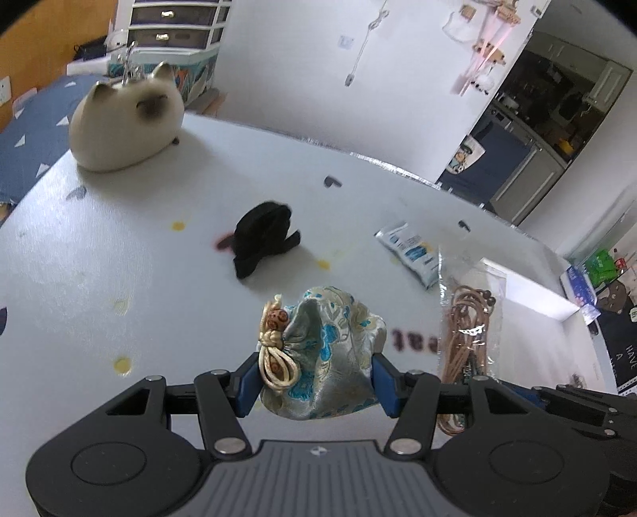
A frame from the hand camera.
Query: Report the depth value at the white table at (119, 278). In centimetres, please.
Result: Depth: 22.8 centimetres.
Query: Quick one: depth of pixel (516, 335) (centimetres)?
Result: Estimated at 35.9 centimetres.
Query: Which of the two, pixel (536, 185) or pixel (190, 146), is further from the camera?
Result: I'd go with pixel (536, 185).
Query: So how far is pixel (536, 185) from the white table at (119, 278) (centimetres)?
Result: 251.0 centimetres
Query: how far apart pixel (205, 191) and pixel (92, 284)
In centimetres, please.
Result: approx 17.2 centimetres
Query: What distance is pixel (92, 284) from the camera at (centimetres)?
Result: The depth is 21.5 centimetres.
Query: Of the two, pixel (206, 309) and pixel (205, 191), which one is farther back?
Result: Pixel (205, 191) is deeper.
